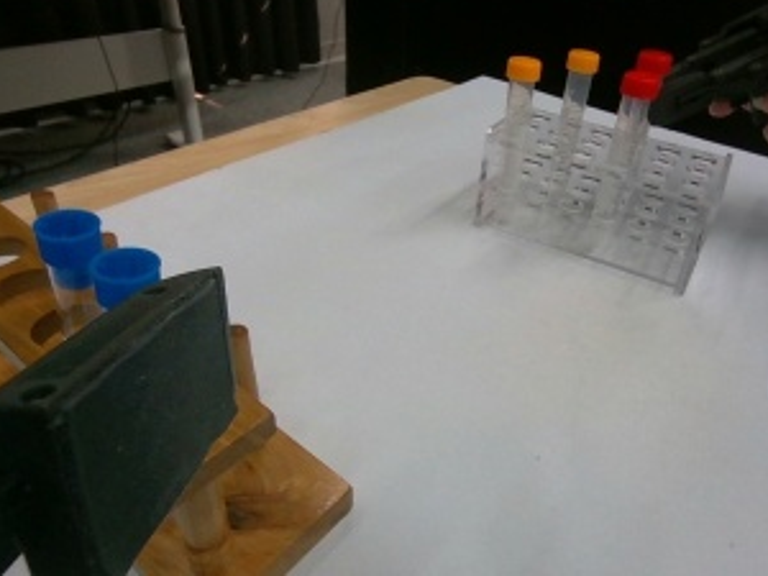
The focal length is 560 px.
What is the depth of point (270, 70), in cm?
249.7
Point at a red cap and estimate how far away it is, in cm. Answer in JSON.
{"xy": [641, 83], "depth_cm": 32.1}
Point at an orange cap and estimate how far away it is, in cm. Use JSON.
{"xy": [523, 67], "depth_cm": 35.1}
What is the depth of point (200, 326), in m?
0.08
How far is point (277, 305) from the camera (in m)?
0.32
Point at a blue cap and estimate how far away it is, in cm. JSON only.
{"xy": [124, 267], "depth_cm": 14.6}
